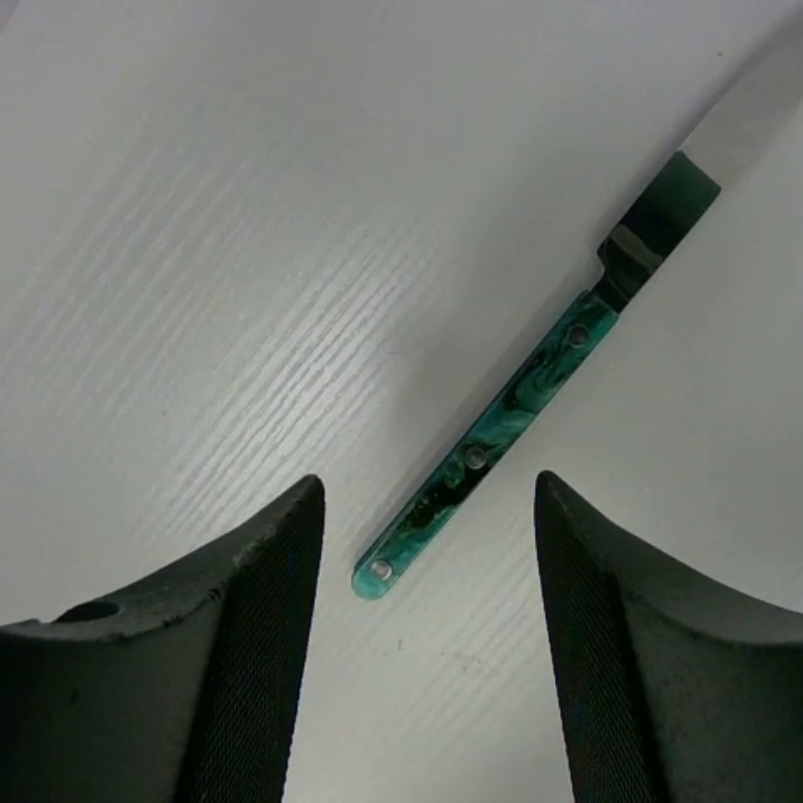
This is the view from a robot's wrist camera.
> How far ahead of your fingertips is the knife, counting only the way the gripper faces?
Approx. 0.099 m.
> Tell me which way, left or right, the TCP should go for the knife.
Right.
